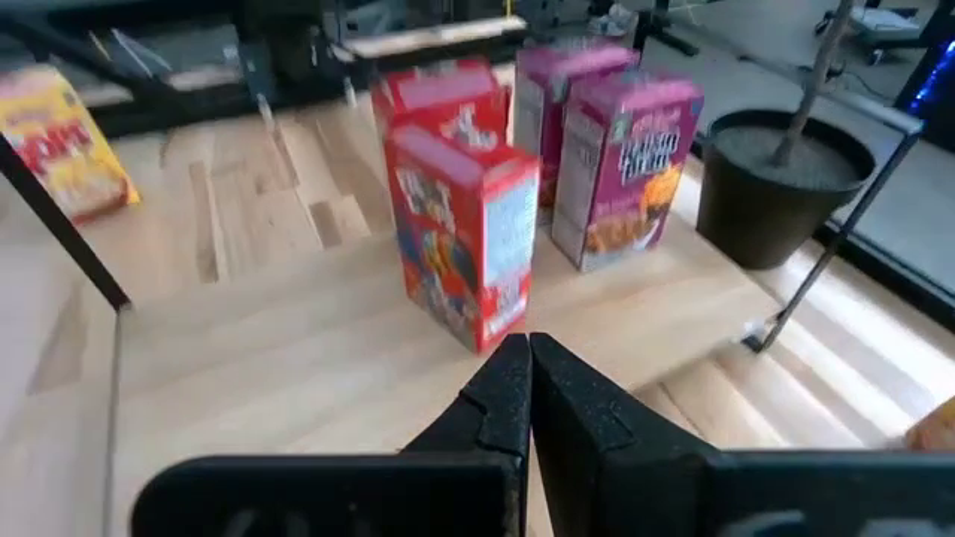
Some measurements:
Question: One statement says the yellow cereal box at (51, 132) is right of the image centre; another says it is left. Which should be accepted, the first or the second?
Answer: The second.

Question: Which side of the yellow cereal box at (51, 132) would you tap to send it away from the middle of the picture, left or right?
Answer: Right.

